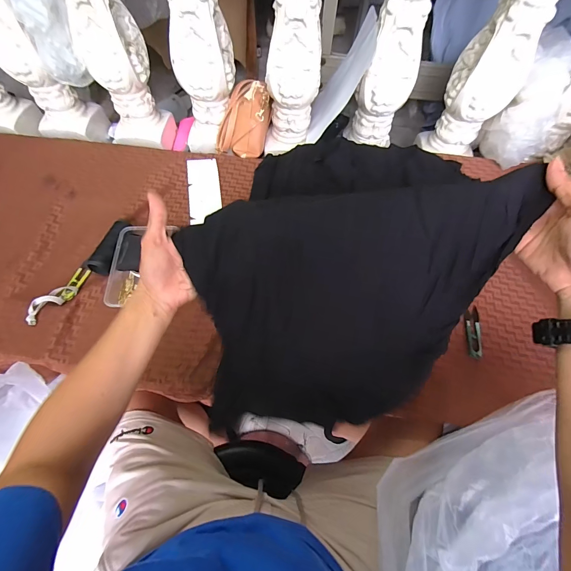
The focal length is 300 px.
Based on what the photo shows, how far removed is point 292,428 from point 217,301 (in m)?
0.819

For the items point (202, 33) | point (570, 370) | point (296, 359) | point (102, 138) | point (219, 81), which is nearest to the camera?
point (570, 370)

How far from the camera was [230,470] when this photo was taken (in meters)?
0.600

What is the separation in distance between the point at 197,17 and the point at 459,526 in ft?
2.983

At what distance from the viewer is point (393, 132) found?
45.36 inches

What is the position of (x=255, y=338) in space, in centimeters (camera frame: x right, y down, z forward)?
(-4.3, 7.3, 41.7)

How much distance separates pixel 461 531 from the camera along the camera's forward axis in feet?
1.192

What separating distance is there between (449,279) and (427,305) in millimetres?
46

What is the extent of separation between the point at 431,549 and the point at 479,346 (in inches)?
12.71

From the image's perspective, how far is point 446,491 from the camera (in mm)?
392

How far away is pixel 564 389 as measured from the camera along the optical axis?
0.919ft

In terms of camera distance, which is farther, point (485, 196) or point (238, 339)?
point (238, 339)

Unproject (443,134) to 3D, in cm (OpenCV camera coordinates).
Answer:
(38.7, -37.2, 72.8)

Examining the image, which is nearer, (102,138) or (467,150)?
(467,150)

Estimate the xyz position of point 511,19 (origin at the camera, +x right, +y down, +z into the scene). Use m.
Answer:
(0.403, -0.475, 0.528)

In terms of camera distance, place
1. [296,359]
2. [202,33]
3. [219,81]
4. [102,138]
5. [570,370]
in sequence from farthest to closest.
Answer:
[102,138]
[219,81]
[202,33]
[296,359]
[570,370]

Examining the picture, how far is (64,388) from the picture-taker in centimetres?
32.1

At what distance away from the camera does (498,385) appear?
51.1 cm

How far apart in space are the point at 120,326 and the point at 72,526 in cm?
53.6

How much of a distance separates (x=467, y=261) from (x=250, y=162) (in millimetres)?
554

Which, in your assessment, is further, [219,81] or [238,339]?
[219,81]

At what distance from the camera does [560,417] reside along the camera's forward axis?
28.5 centimetres

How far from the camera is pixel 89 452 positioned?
33.4cm
